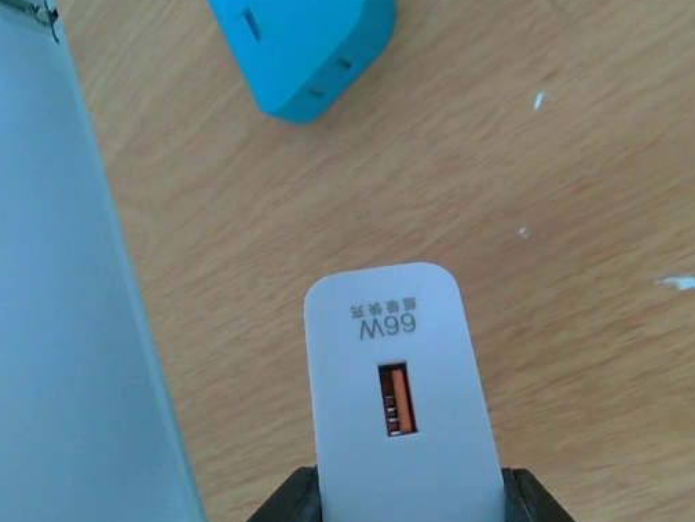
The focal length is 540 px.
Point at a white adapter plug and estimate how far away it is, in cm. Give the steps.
Position in the image: (410, 482)
Edges: (315, 427), (484, 403)
Apparent size = √((484 - 315)² + (427 - 403)²) = 171 px
Actual size ≈ 2.8 cm
Depth = focal length × actual size / apparent size = 540 × 2.8 / 171 = 8.8 cm
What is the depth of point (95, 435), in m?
0.269
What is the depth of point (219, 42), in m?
0.207
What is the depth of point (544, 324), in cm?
14.3
